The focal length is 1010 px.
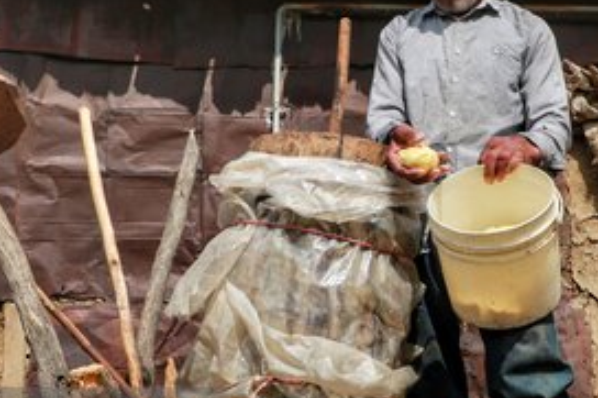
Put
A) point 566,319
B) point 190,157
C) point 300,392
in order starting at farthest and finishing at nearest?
point 566,319 > point 190,157 > point 300,392

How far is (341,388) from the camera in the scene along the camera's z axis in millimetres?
2904

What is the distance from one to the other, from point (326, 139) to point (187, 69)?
8.53ft

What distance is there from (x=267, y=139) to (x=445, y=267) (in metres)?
0.70

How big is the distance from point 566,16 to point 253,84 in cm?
180

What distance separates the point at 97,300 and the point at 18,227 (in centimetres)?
55

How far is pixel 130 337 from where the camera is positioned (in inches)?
119

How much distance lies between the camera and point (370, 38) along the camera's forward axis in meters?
5.62

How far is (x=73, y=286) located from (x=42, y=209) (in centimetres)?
44

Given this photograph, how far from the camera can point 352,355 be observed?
2.95 m

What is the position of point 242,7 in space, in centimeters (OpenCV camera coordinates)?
(-31, -107, 568)

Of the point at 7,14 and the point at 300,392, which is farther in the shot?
the point at 7,14

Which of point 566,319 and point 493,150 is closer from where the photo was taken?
point 493,150

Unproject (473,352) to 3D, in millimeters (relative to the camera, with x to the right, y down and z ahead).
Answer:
(912, 805, 5213)

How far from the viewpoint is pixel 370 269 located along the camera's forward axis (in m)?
3.06

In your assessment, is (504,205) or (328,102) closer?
(504,205)

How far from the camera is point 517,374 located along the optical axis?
312 cm

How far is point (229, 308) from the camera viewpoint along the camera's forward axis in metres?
3.00

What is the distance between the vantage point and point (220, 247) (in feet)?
10.2

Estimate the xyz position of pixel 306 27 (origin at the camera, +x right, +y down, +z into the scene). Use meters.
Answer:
(0.05, -0.96, 5.65)

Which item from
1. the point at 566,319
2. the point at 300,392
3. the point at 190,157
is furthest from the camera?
the point at 566,319

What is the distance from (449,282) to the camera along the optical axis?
3.11 meters

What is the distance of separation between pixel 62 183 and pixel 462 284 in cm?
300
